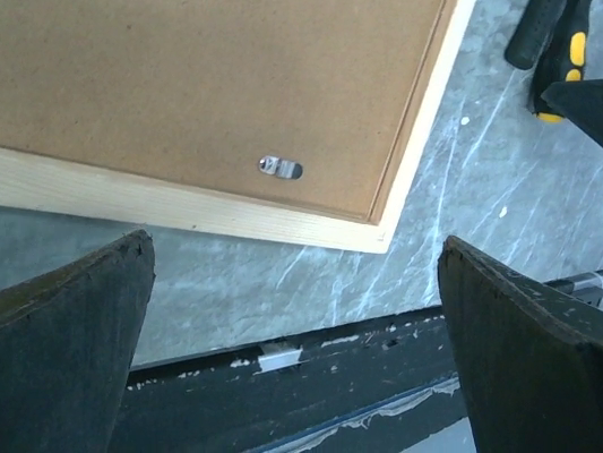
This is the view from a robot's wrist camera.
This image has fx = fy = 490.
Operator: How far ahead of the fingertips, along the approach axis, is the black textured tool handle at 544,5 (inches)?
Robot: 8.2 inches.
Operator: How far are the pincers' tips from the black-and-yellow screwdriver at 561,67 (inches)?
Robot: 10.5 inches.
Operator: With respect to the gripper, is the black textured tool handle at 544,5 located on the left or on the right?
Robot: Right.
